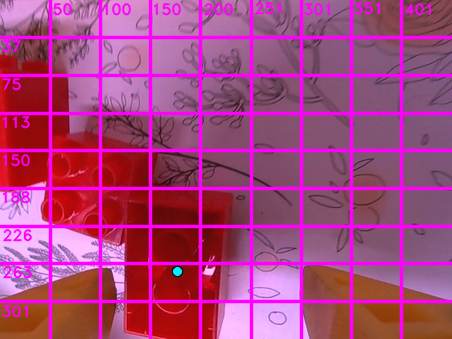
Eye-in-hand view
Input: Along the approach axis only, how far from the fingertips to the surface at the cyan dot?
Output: ~9mm
